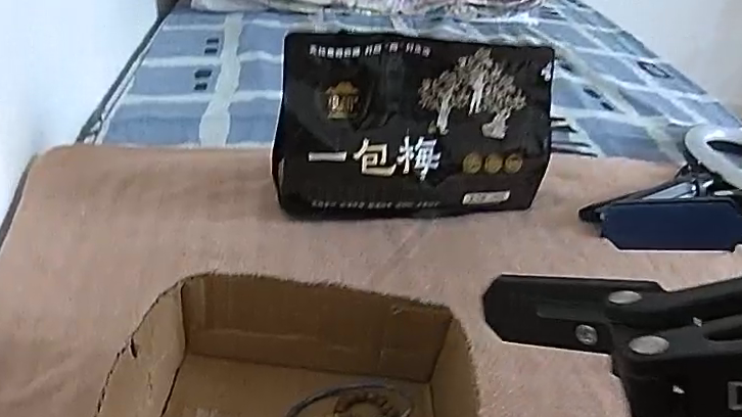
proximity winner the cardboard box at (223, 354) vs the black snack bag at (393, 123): the cardboard box
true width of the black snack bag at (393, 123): 14cm
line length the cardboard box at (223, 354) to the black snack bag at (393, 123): 23cm
